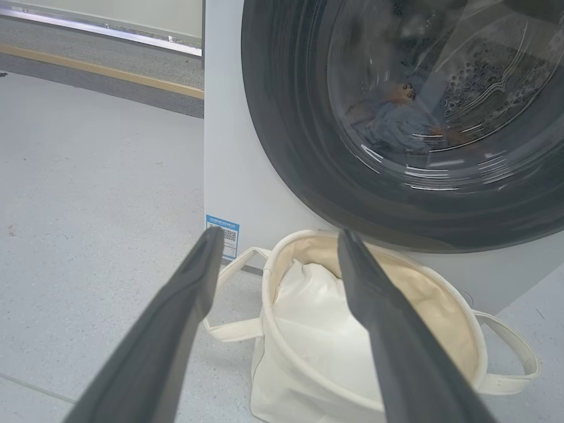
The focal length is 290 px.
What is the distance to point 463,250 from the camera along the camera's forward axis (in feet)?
1.342

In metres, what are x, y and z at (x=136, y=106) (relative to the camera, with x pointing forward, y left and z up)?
(1.201, 0.613, 0.442)

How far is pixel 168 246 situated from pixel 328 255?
1.294 feet

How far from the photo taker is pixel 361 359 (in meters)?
0.460

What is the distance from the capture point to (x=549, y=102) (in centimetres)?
33.0

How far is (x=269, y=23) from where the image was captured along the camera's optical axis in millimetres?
301

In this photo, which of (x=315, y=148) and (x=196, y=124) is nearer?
(x=315, y=148)

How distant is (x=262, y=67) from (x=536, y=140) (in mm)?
360

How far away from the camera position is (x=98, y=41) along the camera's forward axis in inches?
50.82

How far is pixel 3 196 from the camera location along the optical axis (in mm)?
733

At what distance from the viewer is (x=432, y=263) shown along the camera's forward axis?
1.636 ft

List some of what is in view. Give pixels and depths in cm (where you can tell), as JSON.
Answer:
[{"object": "blue label sticker", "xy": [231, 238]}, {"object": "washing machine door", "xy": [289, 147], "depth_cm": 38.5}, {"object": "clothes", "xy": [401, 124]}]

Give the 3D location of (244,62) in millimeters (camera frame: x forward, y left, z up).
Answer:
(333, 44, 175)

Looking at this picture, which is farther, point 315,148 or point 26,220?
point 26,220

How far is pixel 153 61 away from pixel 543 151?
1373 millimetres

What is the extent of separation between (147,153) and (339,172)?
2.585 ft

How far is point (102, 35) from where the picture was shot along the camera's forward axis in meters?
1.283

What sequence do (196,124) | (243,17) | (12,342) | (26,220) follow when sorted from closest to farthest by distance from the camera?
(243,17) → (12,342) → (26,220) → (196,124)
